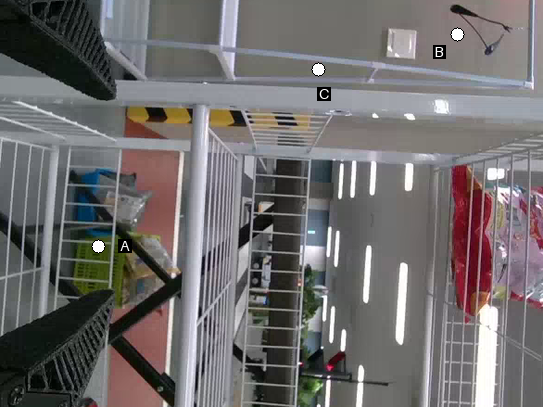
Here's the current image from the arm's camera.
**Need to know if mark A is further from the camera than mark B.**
No

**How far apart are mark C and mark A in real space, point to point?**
1041 millimetres

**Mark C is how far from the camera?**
1441 millimetres

